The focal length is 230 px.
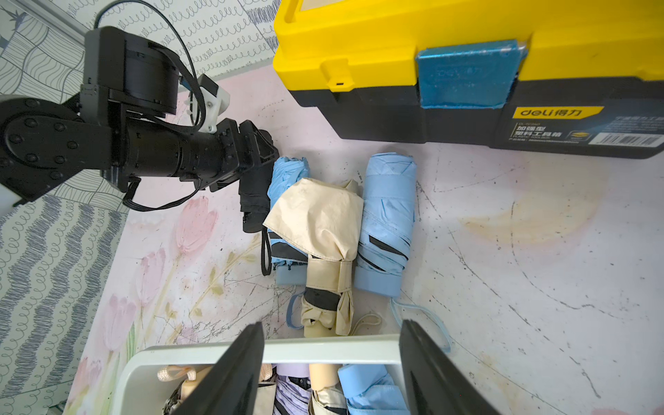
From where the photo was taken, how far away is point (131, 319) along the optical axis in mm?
457

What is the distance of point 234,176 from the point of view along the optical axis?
329mm

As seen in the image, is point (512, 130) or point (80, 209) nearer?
point (512, 130)

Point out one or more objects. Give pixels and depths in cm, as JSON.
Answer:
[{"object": "yellow-lidded black toolbox", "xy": [431, 43], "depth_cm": 16.8}, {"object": "white rectangular plastic storage box", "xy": [323, 348], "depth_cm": 15.1}]

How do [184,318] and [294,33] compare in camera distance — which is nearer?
[294,33]

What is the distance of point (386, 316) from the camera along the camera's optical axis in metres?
0.275

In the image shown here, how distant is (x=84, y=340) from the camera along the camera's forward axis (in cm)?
53.0

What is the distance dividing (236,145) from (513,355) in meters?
0.372

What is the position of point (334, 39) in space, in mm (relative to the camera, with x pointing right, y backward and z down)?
(5, -195, -128)

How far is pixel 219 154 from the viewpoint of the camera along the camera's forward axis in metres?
0.301

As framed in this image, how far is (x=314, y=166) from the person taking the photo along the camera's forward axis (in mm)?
378

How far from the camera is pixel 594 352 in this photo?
0.201 meters

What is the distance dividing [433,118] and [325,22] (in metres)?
0.140

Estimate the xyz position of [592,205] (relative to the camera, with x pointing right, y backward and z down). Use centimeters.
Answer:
(26.0, -22.7, 0.3)

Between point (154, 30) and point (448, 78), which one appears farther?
point (154, 30)

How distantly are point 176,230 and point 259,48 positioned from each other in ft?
1.330

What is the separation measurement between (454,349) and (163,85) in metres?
0.386

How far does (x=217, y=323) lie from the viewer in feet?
1.216
